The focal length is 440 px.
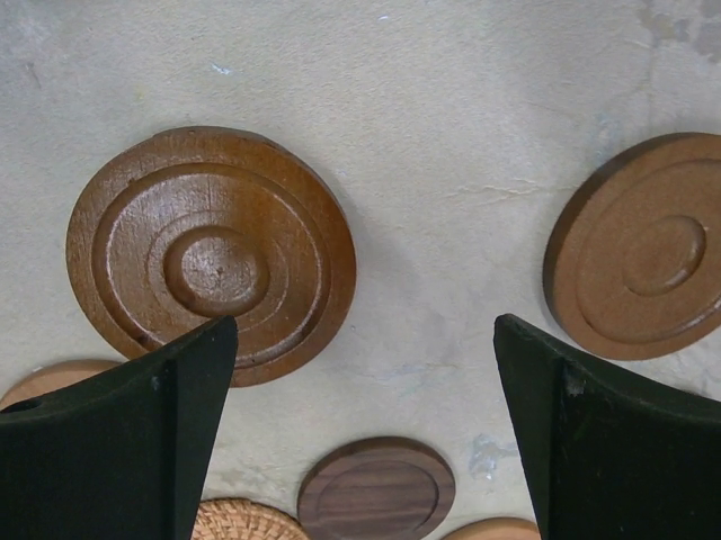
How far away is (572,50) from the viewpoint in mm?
164

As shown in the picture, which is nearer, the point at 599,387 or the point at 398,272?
the point at 599,387

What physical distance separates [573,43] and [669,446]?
15.3 cm

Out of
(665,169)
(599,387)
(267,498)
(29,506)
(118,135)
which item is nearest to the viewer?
(29,506)

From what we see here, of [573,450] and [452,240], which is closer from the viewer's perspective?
[573,450]

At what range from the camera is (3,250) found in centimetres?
16.8

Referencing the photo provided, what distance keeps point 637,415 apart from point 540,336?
0.047 meters

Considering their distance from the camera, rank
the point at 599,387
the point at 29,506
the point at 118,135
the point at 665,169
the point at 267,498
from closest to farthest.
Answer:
the point at 29,506, the point at 599,387, the point at 118,135, the point at 665,169, the point at 267,498

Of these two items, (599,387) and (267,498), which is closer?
(599,387)

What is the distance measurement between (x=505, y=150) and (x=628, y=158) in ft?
0.166

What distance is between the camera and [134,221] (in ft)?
0.533

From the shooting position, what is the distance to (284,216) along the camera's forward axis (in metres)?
0.168

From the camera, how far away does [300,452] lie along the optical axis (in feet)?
0.761

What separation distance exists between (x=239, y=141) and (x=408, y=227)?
0.075 m

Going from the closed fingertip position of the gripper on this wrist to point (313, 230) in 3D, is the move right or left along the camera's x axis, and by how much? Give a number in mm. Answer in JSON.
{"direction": "left", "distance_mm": 20}

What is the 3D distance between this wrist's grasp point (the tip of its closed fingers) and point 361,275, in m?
0.046

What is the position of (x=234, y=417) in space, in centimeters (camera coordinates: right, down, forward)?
(-6.6, 7.0, 21.7)

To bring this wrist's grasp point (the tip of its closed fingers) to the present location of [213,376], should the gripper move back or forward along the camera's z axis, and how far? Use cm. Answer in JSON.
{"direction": "back", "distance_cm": 2.2}

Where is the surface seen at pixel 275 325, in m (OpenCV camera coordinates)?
(-0.039, 0.021, 0.188)

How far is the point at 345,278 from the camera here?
18.2 cm

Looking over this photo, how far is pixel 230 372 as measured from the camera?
144 millimetres

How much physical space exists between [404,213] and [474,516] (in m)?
0.205

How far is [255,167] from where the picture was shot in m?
0.158

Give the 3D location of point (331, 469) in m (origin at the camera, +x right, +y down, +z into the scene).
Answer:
(-0.019, 0.102, 0.231)

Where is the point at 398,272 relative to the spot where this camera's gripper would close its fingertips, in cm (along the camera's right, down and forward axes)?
(1.4, -1.7, 4.5)

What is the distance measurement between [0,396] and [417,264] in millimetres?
192

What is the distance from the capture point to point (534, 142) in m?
0.177
